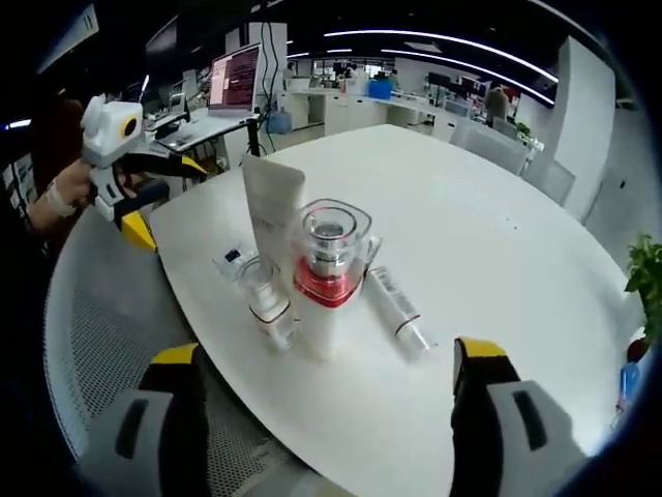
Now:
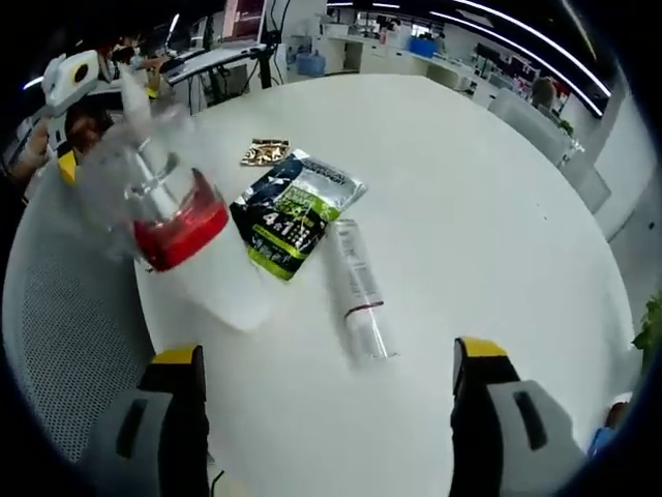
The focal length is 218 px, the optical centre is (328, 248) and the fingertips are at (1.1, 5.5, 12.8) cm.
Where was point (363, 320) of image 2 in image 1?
[410, 330]
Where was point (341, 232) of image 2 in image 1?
[379, 276]
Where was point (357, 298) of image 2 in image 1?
[402, 317]
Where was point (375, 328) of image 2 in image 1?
[419, 333]
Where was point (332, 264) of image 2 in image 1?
[377, 299]
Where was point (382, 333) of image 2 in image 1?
[423, 336]
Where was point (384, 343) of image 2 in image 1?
[426, 341]
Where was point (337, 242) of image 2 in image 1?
[379, 284]
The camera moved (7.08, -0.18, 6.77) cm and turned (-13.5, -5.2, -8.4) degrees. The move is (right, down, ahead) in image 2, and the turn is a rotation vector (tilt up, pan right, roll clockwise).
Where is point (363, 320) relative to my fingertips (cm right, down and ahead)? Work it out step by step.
Same point in image 1: (410, 330)
Lens distortion: too large to triangulate
Estimated depth ≈ 14.8 cm
Right of the camera ≈ 2.5 cm
Down from the camera ≈ 5.2 cm
Offset = (right, down, depth) - fingertips = (2.5, 5.2, 14.8) - (1.1, 5.5, 12.8) = (1.4, -0.3, 2.0) cm
Between the fingers? no
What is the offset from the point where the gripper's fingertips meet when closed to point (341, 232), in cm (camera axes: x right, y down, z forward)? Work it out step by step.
Same point in image 1: (379, 276)
Lens distortion: small
Without the rotation = (379, 276) rotated by (13.5, 5.2, 8.4) degrees = (399, 233)
Parallax in x = 399 - 341 = 58 px
Pixels from centre = 399 - 328 = 71 px
Depth = (focal length * move right - pixels from centre * move ahead) / parallax = (218 * 7.08 - 71 * 6.77) / 58 = (1543.44 - 480.67) / 58 = 1062.77 / 58 = 18.3 cm
Right of the camera = (x - centre x) * depth / focal length = (341 - 328) * 18.3 / 218 = 1.1 cm
Down from the camera = (y - centre y) * depth / focal length = (232 - 248) * 18.3 / 218 = -1.3 cm
Offset = (right, down, depth) - fingertips = (1.1, -1.3, 18.3) - (1.1, 5.5, 12.8) = (0.0, -6.8, 5.5) cm
Between the fingers? no
